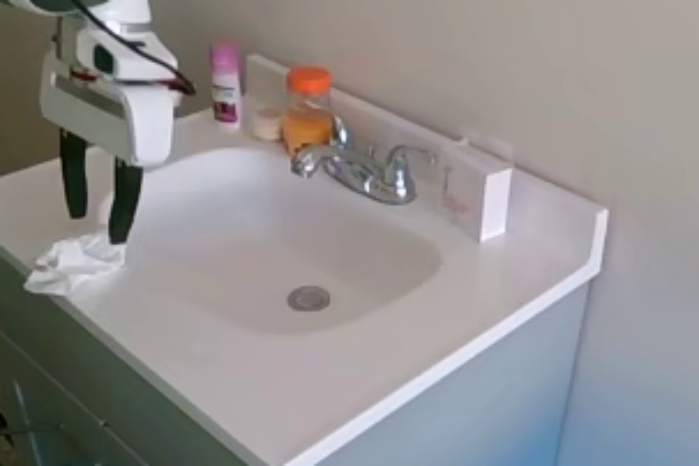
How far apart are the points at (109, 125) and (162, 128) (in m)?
0.059
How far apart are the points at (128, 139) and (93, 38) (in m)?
0.097
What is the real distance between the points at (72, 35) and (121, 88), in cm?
7.4
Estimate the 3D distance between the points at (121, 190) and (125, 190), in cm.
0.5
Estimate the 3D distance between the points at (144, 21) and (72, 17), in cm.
6.9
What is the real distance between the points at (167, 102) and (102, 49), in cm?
7.3
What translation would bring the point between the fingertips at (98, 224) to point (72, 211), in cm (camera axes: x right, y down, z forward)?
-3.3, -1.6, 1.7
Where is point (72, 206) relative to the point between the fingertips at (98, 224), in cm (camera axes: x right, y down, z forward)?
-3.2, -2.1, 1.5
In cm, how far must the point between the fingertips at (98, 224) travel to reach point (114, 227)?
5.3
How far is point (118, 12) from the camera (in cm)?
85.2
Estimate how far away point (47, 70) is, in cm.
94.8
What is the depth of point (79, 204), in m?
0.985
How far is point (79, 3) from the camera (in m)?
0.792
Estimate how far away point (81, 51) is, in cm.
85.3
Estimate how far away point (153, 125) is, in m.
0.856
